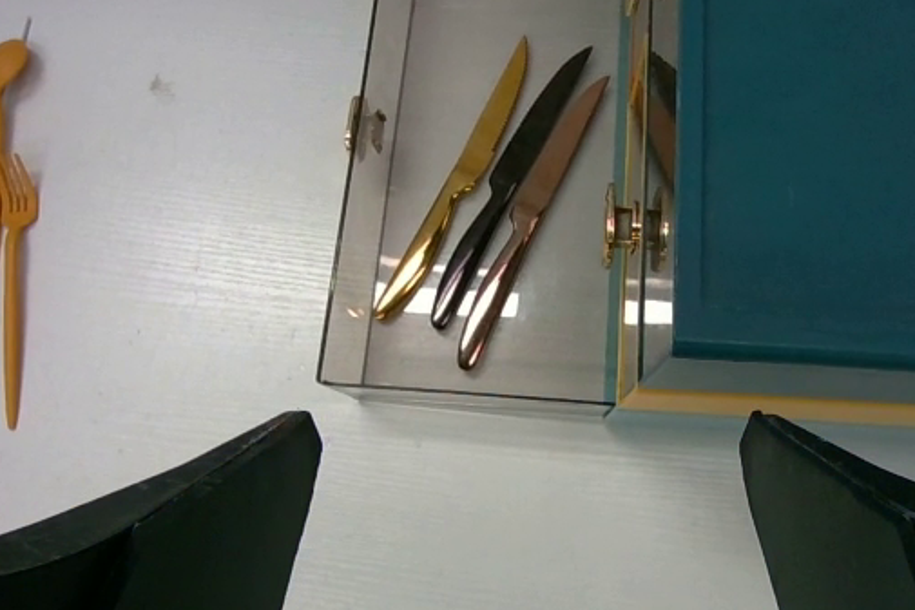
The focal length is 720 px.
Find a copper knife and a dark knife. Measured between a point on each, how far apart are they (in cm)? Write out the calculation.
Copper knife: at (540, 185), depth ≈ 46.0 cm
Dark knife: at (528, 140), depth ≈ 46.8 cm
Gap across the image ≈ 3.2 cm
Depth gap = 46.8 − 46.0 = 0.8 cm
Straight-line distance = √(gap across the image² + depth gap²) = √(3.2² + 0.8²) = 3.3 cm
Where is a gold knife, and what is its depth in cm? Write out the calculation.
Location: (415, 263)
Edge pixels: (386, 319), (526, 63)
Apparent span = √((526 − 386)² + (319 − 63)²) = 292 px
Actual span ≈ 19.6 cm
Depth = focal length × actual span ÷ apparent span = 720 × 19.6 ÷ 292 = 48.3 cm
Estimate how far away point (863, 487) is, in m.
0.097
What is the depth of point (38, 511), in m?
0.423
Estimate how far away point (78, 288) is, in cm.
45.3
